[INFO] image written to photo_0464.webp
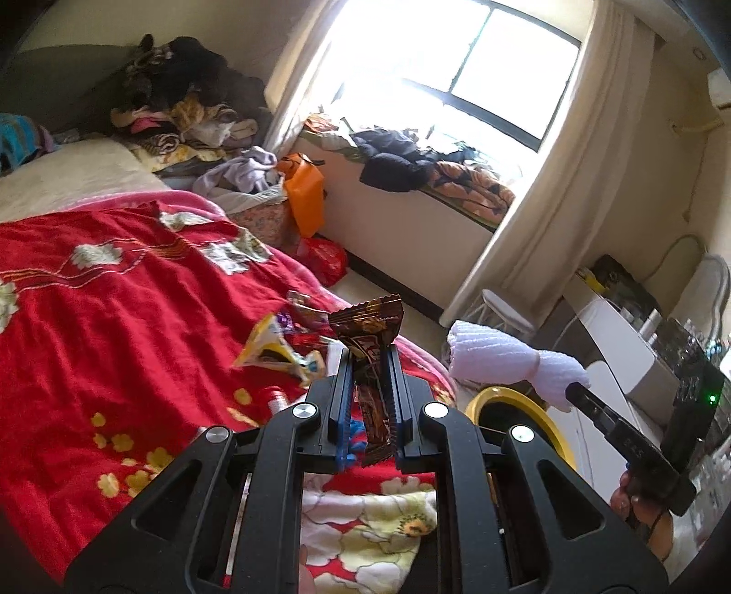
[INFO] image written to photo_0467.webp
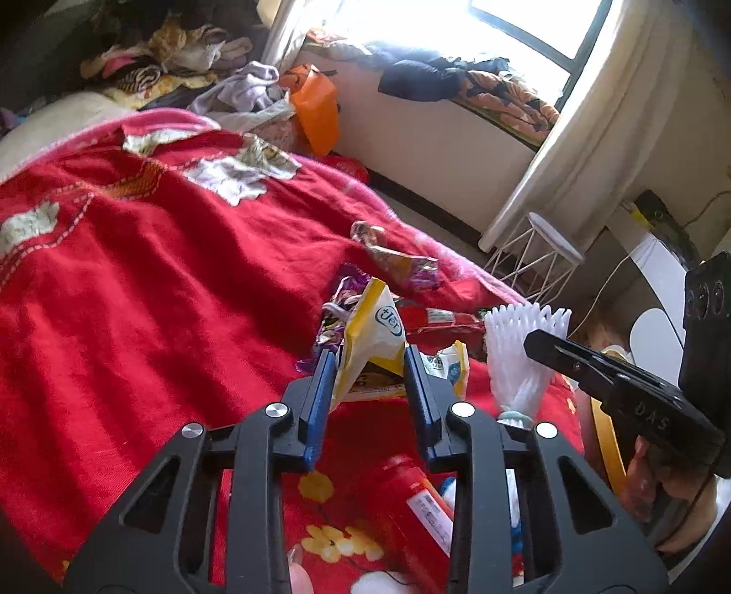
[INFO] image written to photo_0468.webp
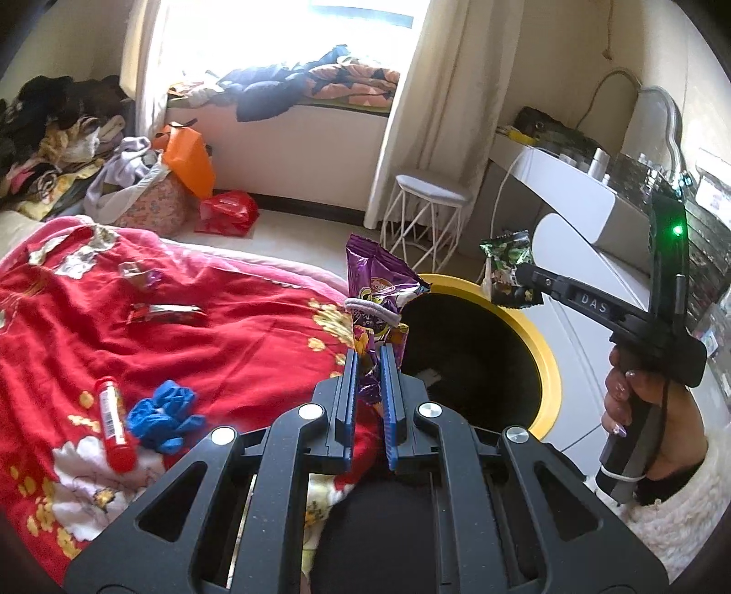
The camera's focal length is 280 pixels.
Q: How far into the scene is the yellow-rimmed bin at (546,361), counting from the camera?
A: Around 0.31 metres.
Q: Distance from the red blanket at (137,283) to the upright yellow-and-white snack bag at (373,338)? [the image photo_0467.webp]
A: 0.16 metres
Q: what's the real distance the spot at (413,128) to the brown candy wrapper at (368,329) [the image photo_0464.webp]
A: Approximately 2.02 metres.
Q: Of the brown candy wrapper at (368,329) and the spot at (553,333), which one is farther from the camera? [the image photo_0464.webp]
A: the spot at (553,333)
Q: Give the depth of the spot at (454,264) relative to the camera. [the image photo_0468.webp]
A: About 1.46 metres from the camera.
